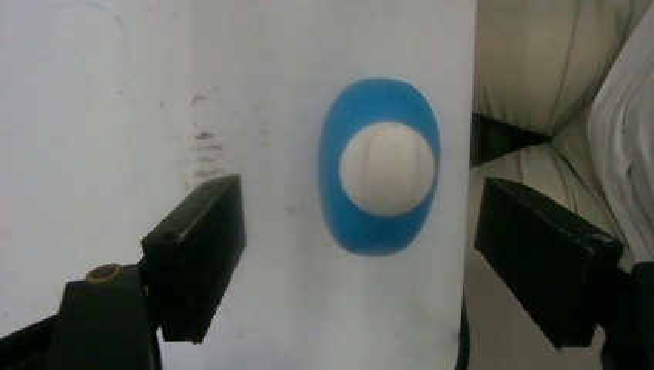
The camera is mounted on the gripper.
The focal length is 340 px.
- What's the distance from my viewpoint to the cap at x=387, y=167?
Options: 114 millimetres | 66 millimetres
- 114 millimetres
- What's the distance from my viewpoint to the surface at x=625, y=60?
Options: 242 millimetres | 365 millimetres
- 365 millimetres
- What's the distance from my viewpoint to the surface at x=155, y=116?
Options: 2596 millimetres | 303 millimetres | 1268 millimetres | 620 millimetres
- 303 millimetres
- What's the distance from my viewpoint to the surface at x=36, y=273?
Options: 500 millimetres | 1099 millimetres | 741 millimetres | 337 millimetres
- 337 millimetres
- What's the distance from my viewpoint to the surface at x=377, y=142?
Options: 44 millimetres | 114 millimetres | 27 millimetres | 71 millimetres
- 114 millimetres
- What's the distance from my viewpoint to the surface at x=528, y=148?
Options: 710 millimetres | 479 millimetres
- 479 millimetres
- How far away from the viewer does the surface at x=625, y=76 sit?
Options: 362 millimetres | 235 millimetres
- 362 millimetres
